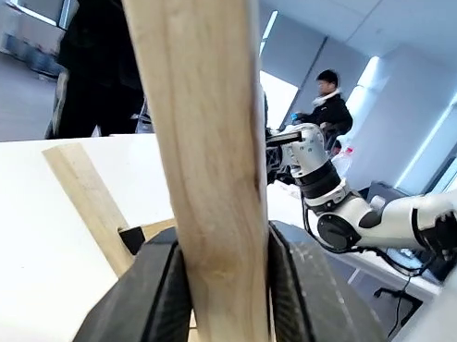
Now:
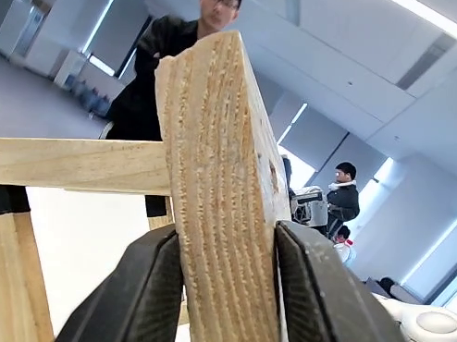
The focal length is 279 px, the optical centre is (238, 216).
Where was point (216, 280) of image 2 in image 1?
moved
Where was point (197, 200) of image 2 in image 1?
moved
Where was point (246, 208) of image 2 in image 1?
moved
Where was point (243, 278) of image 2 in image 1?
moved
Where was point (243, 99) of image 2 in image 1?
moved
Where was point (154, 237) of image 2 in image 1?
on the gripper
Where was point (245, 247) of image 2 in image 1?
moved
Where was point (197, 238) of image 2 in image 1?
moved
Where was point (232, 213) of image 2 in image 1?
moved
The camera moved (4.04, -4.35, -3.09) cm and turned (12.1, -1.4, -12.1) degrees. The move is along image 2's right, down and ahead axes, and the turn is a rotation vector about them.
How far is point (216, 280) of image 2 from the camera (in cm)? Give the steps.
In image 1: it moved, so can't triangulate
Depth ≈ 8.6 cm
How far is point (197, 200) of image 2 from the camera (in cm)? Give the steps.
In image 1: it moved, so can't triangulate
Depth ≈ 8.7 cm
